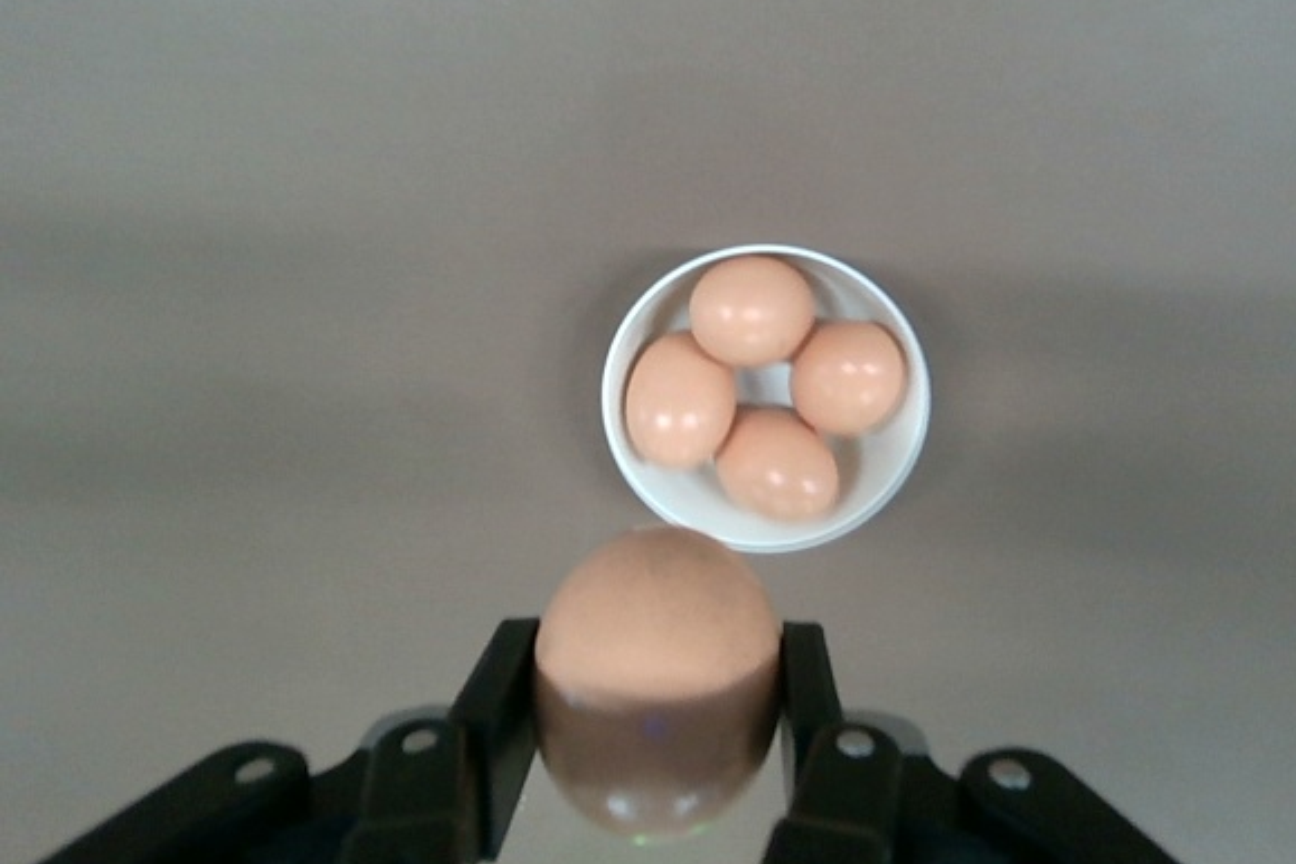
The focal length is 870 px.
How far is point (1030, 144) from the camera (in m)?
0.33
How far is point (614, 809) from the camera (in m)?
0.13
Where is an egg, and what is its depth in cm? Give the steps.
Location: (753, 305)
Edges: (690, 311), (813, 311)
Apparent size = 813 − 690 = 123 px
Physical size ≈ 4.4 cm
Distance = focal length × physical size / apparent size = 870 × 4.4 / 123 = 31.1 cm
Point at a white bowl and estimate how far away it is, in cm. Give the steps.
Location: (874, 462)
Edges: (613, 338), (919, 454)
Apparent size = √((919 − 613)² + (454 − 338)²) = 327 px
Physical size ≈ 12.2 cm
Distance = focal length × physical size / apparent size = 870 × 12.2 / 327 = 32.5 cm
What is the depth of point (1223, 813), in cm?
42.5
